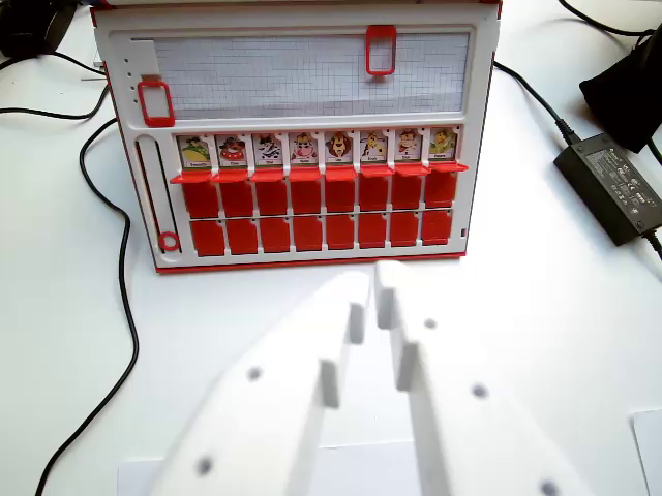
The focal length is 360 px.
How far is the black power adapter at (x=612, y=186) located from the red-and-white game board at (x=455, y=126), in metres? 0.196 metres.
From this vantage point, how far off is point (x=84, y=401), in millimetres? 301 millimetres.
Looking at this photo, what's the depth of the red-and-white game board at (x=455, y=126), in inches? 12.2 inches.
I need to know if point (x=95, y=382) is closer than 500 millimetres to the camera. Yes.
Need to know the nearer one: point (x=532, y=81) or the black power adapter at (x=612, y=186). The black power adapter at (x=612, y=186).
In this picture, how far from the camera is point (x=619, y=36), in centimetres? 51.2 centimetres.
